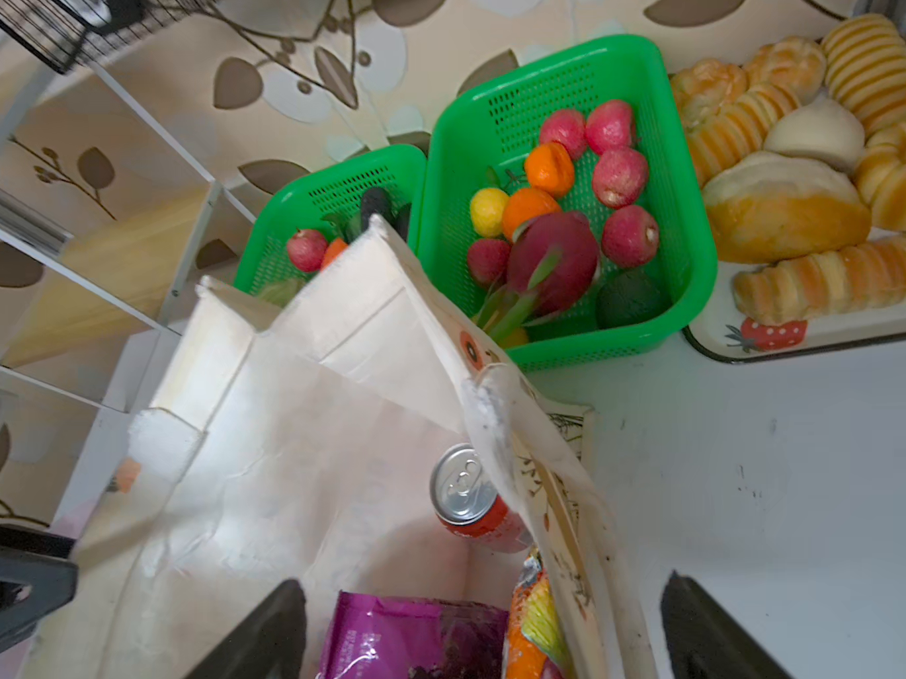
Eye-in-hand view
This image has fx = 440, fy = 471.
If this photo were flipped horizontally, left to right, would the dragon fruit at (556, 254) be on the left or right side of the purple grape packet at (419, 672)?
left
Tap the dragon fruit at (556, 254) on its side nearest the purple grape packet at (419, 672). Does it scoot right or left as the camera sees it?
right
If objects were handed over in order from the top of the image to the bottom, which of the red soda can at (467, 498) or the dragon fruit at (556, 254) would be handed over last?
the red soda can
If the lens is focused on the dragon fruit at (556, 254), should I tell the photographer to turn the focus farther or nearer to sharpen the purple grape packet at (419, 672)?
nearer
